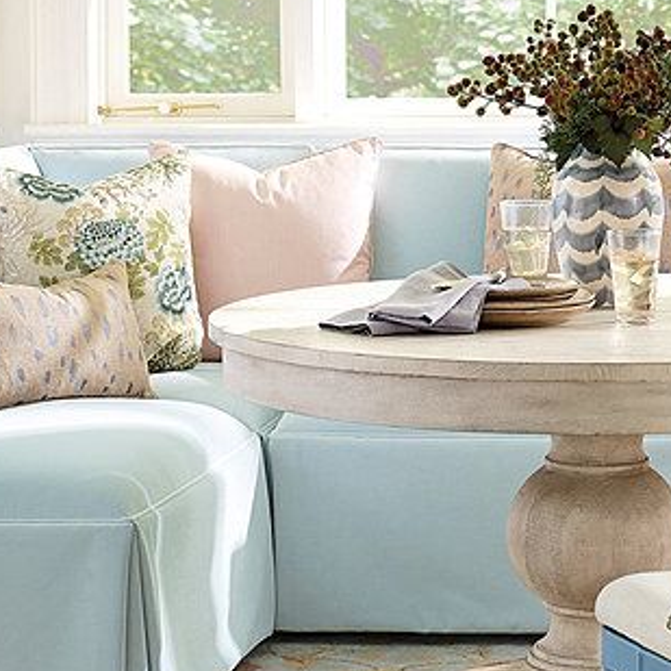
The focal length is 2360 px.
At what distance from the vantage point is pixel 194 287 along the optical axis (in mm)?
4841

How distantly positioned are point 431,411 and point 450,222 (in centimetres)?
199

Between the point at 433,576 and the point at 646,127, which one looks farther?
the point at 433,576

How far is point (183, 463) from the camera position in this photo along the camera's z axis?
3.98 meters

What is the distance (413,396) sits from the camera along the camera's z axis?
307cm

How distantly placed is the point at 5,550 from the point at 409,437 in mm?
994

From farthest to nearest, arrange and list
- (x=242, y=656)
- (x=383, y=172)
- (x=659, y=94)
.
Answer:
(x=383, y=172) → (x=242, y=656) → (x=659, y=94)

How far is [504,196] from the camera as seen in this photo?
4.86m

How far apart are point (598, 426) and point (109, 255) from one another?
1795 mm

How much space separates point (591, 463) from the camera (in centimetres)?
352

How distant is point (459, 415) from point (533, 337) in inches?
9.7

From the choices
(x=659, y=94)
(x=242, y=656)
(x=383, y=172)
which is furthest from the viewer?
(x=383, y=172)

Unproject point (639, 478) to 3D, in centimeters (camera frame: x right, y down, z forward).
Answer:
(46, 22, 354)

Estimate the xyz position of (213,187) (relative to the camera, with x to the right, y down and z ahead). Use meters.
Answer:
(-0.25, -0.31, 4.93)

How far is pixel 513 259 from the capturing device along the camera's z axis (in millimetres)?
3597

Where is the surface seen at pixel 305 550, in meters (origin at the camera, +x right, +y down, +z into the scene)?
(-0.06, 0.41, 4.54)

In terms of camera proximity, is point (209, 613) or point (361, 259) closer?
point (209, 613)

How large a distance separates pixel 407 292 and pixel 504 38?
7.16 ft

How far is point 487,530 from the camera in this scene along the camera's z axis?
4.47m

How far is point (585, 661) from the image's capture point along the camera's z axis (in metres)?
3.56

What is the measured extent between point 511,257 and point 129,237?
1239 mm

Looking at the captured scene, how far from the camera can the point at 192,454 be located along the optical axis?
13.2ft

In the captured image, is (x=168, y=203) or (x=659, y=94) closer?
(x=659, y=94)
